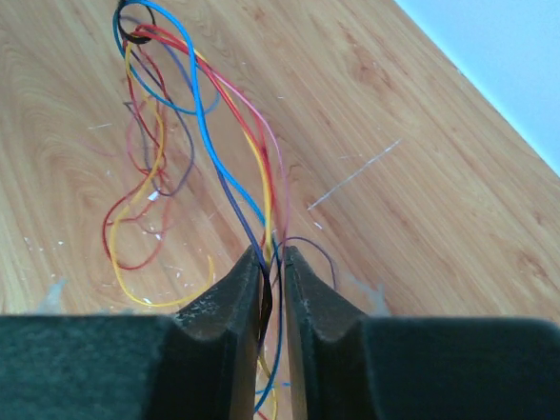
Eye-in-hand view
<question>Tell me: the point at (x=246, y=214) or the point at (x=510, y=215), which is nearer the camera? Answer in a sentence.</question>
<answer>The point at (x=246, y=214) is closest.</answer>
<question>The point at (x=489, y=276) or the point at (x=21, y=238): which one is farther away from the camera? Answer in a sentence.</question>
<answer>That's the point at (x=489, y=276).</answer>
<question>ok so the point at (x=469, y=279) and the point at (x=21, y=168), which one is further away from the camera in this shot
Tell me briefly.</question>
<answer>Farther: the point at (x=469, y=279)</answer>
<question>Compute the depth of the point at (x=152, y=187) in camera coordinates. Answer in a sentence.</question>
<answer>It's roughly 346 millimetres from the lens.</answer>
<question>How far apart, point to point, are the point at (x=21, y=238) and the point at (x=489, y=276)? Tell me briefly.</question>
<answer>Close to 448 millimetres.</answer>
